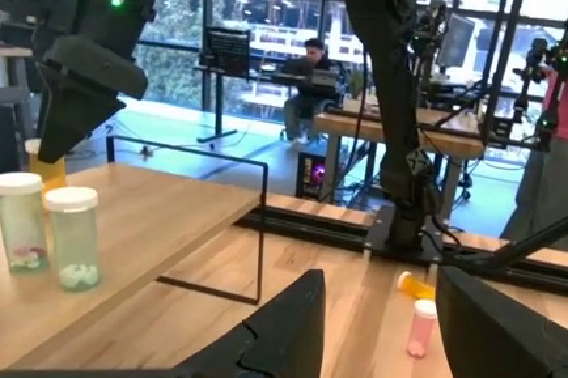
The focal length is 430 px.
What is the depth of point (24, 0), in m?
0.29
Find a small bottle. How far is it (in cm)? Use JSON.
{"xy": [15, 187], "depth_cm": 25.4}
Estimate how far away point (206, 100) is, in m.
4.45
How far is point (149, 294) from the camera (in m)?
0.52
